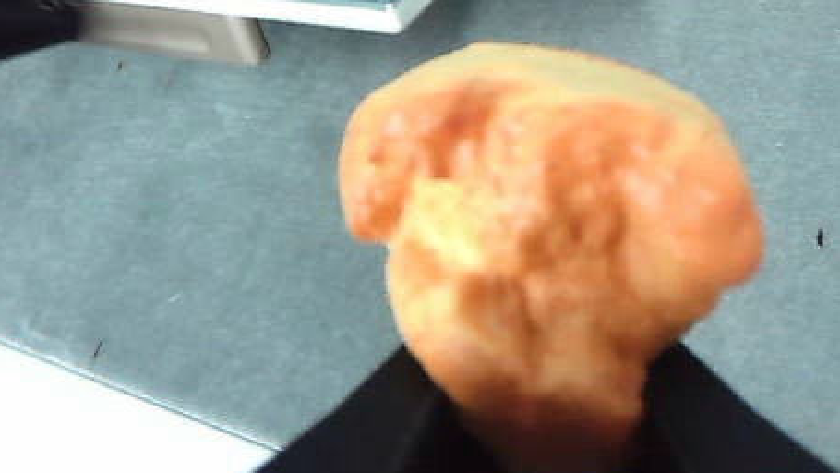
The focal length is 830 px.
the bread seen at (551, 228) width estimate ... 4 cm
